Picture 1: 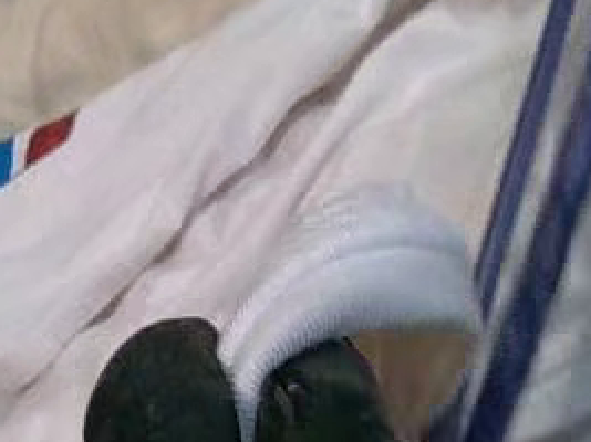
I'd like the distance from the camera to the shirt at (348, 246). It's 91 millimetres away.
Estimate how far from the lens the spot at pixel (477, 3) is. The depth is 242 millimetres.
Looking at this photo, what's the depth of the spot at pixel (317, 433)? 70 millimetres or so.
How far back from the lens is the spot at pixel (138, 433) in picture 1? 69 millimetres or so.
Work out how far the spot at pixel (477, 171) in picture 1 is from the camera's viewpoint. 202 millimetres or so.
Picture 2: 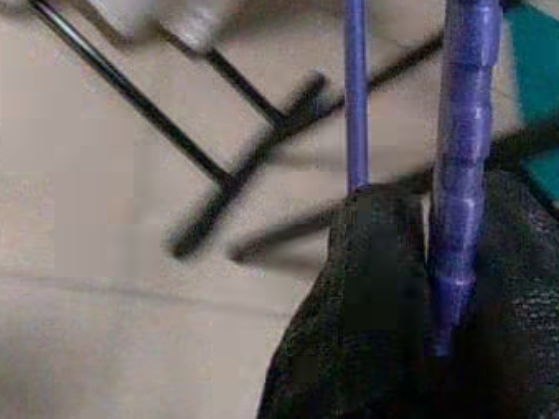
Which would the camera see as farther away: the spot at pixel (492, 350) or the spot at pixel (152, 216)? The spot at pixel (152, 216) is deeper.
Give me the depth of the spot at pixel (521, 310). That's 63 millimetres.
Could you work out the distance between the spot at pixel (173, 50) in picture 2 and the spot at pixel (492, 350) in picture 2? Somewhere around 955 millimetres.
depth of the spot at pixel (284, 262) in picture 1 Maybe 90 millimetres.
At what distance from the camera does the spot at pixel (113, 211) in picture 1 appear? That's 285 millimetres.
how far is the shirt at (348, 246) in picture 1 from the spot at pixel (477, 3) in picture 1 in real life About 166 millimetres apart.
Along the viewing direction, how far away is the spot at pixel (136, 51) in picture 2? Maybe 941 millimetres.
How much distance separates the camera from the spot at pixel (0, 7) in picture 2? That's 873 millimetres.
